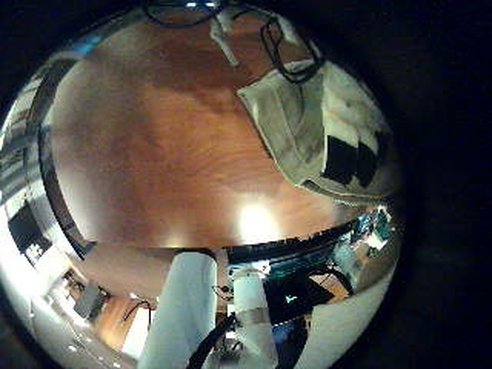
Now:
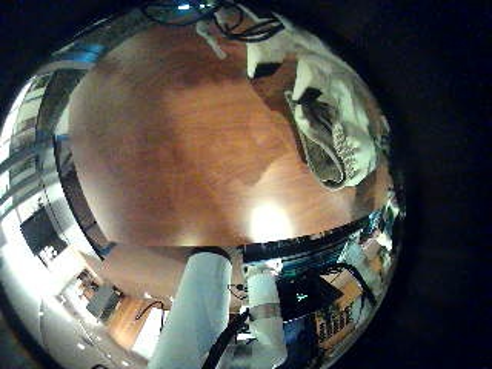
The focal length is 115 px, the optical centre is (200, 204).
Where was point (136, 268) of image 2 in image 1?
[120, 268]
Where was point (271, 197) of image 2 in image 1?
[260, 196]
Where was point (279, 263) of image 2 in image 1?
[266, 266]
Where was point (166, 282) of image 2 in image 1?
[152, 282]
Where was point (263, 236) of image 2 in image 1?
[250, 237]
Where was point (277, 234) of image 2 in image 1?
[264, 236]
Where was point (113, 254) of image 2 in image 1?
[98, 254]
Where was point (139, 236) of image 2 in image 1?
[117, 236]
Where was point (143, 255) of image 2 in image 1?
[128, 255]
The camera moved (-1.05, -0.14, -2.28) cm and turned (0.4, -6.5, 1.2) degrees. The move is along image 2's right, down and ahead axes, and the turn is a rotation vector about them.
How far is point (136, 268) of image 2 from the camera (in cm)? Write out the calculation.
Same point in image 1: (120, 268)
Lens distortion: too large to triangulate
Depth by eye ≈ 188.2 cm
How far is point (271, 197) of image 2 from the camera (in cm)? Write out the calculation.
Same point in image 1: (260, 196)
Lens distortion: too large to triangulate
Depth by eye ≈ 18.0 cm
